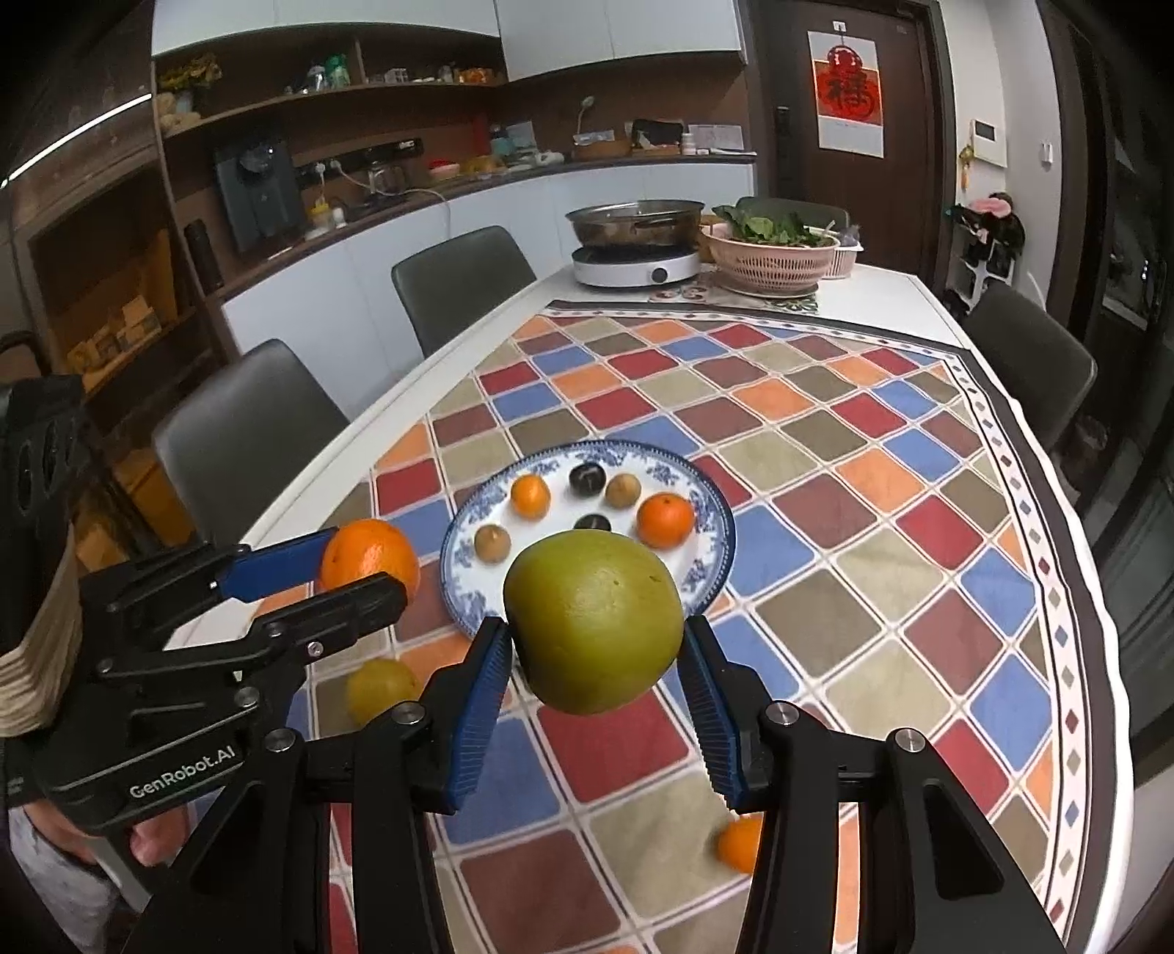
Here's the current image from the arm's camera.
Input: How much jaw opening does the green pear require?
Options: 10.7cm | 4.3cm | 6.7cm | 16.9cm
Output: 4.3cm
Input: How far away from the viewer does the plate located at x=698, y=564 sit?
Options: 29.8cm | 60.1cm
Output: 29.8cm
